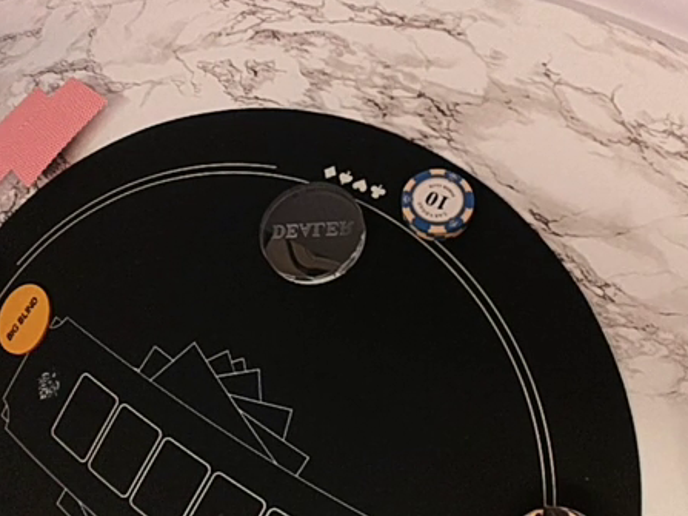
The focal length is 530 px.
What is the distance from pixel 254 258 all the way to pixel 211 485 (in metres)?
0.130

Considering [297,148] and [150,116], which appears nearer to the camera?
[297,148]

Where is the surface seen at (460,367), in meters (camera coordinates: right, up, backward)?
(0.059, -0.055, -0.261)

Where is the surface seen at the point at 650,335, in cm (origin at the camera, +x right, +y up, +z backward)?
(16.5, -4.1, -25.2)

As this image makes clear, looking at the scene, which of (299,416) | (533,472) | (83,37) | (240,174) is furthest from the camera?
(83,37)

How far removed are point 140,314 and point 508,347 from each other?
0.211m

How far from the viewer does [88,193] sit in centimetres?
34.9

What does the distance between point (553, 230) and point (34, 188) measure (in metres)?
0.371

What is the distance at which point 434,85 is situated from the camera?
340 mm

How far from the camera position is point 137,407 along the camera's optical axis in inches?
10.98

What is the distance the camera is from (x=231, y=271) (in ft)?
0.996

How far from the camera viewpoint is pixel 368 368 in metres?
0.268

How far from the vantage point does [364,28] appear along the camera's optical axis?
37.3 cm

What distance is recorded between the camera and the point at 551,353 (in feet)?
0.839

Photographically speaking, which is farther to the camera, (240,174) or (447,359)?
(240,174)

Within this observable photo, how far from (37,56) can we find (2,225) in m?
0.196

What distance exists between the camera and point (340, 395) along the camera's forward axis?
0.870 ft

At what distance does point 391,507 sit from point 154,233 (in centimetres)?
21.5

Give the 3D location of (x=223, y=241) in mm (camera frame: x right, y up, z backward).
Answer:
(-72, 10, -313)

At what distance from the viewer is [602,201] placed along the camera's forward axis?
0.944 feet

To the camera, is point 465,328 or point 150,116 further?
point 150,116

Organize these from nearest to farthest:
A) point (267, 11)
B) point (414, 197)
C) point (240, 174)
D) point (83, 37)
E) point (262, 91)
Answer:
point (414, 197) → point (240, 174) → point (262, 91) → point (267, 11) → point (83, 37)

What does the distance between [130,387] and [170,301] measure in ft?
0.184
